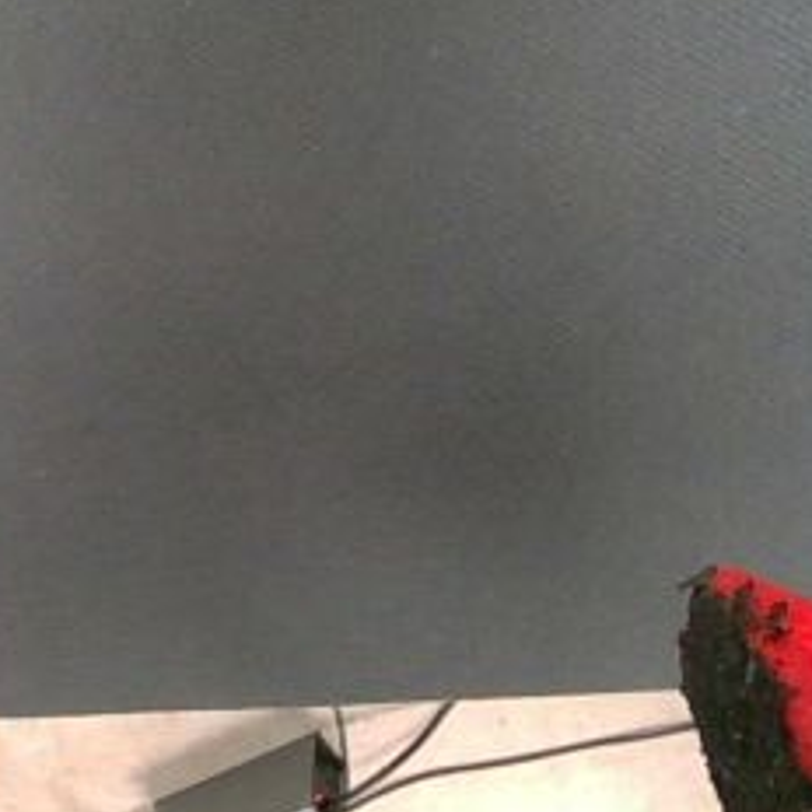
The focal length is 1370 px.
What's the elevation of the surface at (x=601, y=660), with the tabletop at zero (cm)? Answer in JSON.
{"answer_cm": 0.0}
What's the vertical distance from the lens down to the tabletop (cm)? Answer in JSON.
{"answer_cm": 18.0}
